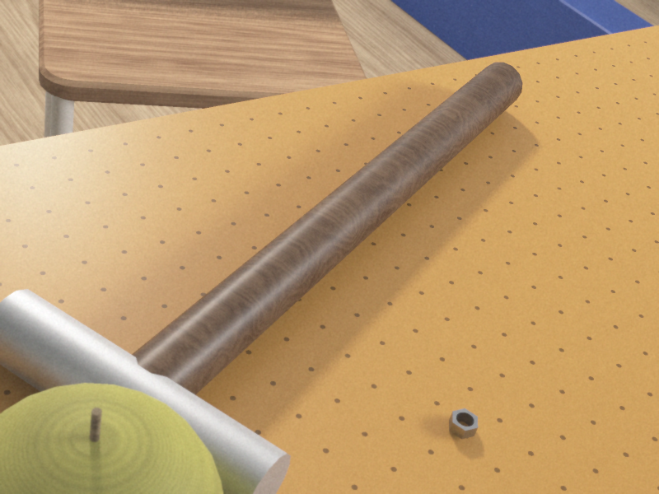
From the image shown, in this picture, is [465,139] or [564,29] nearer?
[465,139]

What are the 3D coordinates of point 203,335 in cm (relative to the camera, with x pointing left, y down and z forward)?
(4.4, 3.1, 35.5)

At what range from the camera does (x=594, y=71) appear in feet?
2.087

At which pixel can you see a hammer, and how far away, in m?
(250, 292), 0.376 m

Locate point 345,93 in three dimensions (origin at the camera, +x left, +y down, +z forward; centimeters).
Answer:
(-0.9, -8.3, 55.3)

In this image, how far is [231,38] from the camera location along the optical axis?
56.03 inches

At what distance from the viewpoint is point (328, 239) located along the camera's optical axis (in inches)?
16.25

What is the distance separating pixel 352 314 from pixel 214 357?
0.079 metres

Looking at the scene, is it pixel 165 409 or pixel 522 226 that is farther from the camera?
pixel 522 226

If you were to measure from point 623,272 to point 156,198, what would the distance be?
0.714ft

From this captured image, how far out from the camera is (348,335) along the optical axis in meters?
0.406

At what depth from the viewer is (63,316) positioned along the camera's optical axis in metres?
0.348

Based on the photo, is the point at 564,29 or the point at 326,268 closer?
the point at 326,268

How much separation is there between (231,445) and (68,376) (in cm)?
6.0

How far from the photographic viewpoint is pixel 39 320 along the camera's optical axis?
342 millimetres

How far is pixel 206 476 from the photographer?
269 mm

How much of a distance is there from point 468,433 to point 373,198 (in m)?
0.116

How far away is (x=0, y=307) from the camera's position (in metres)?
0.345
